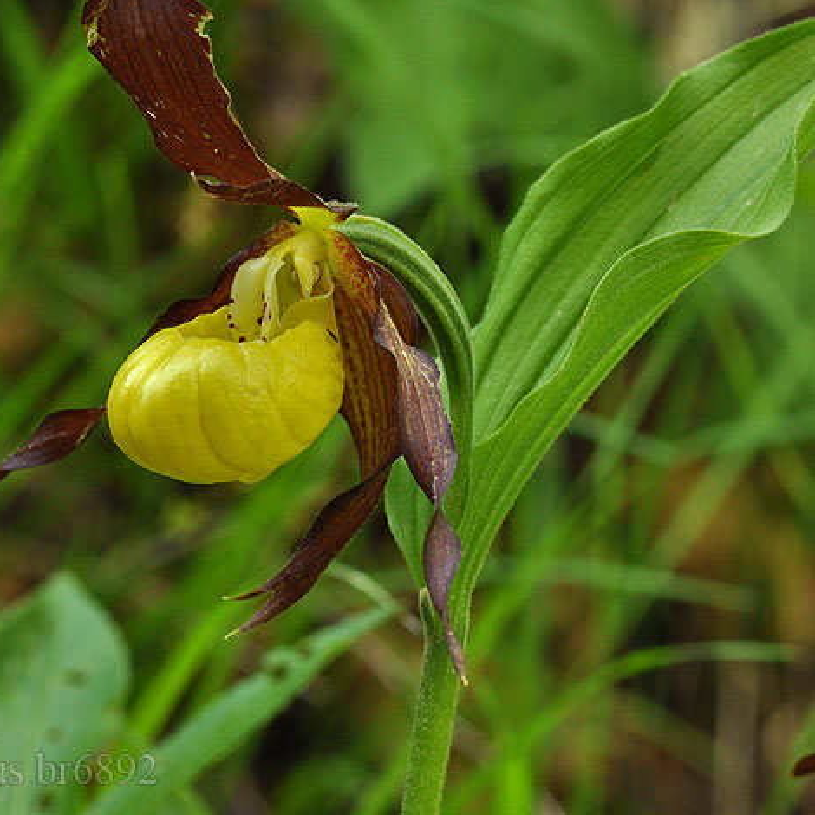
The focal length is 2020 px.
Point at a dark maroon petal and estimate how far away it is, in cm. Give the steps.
Position in the image: (425, 462)
Edge pixels: (384, 302), (463, 680)
Apparent size = sqrt((463 - 384)^2 + (680 - 302)^2) = 386 px
Real size ≈ 4.8 cm
Depth = focal length * real size / apparent size = 2020 * 4.8 / 386 = 25.1 cm
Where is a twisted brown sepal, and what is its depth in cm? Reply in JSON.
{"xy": [172, 65], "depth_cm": 25.7}
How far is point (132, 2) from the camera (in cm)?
25.1
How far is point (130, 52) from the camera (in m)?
0.255
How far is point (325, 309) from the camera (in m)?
0.285
